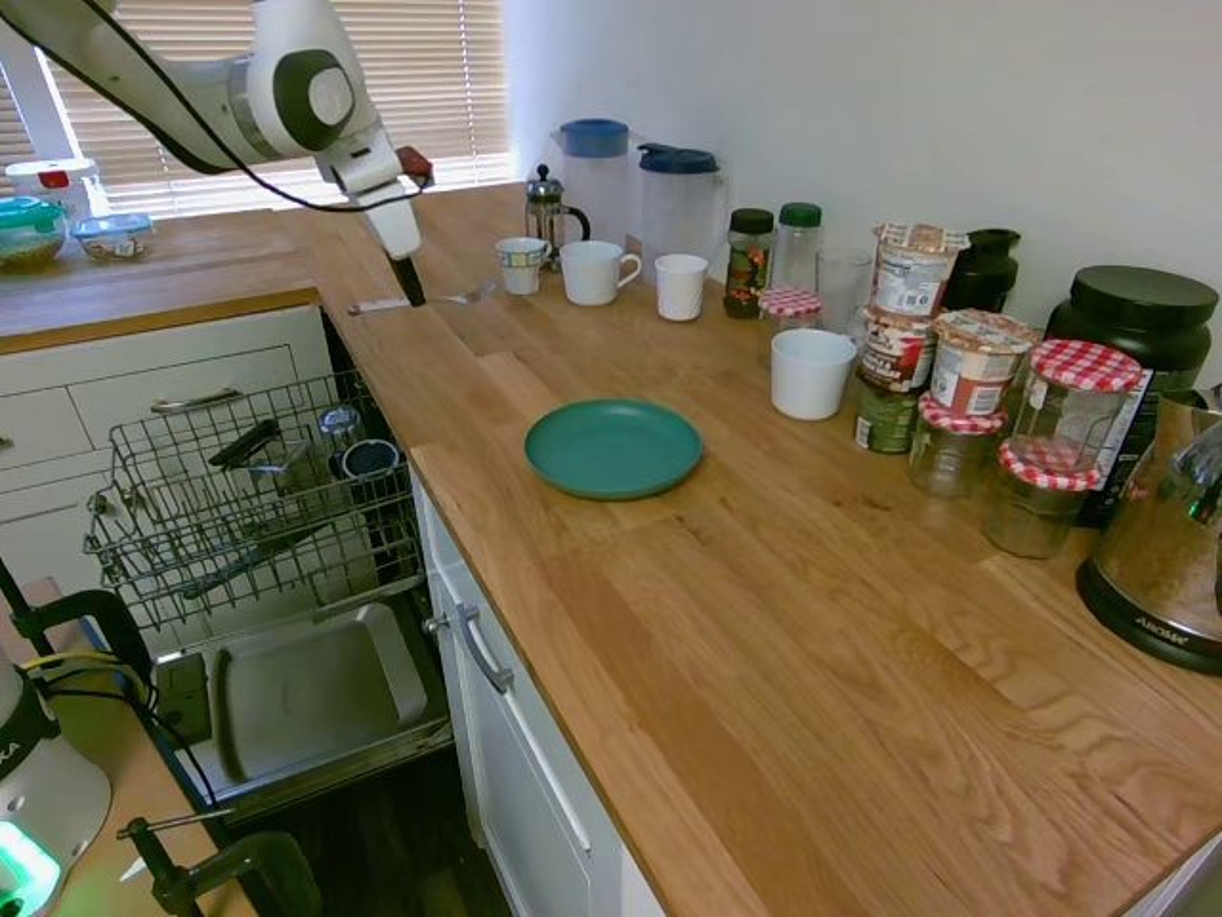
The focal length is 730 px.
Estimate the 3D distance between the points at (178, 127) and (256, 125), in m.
0.08
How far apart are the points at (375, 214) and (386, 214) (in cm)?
1.2
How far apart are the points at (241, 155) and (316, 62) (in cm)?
11.6
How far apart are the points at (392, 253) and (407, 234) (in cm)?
2.7
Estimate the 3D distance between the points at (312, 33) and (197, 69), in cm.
11.1
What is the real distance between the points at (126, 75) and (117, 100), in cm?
2.7
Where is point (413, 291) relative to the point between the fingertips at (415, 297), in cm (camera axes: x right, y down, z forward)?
0.2, -0.3, -1.8
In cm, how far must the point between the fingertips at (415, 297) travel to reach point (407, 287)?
2.7
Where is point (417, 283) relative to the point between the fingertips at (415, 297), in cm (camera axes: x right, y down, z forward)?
0.8, -1.2, -2.3
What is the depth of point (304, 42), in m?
0.70
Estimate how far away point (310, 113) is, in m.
0.68
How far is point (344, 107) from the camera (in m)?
0.72
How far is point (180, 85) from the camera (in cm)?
68.2
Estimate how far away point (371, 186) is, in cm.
77.4
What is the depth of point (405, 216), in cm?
79.6
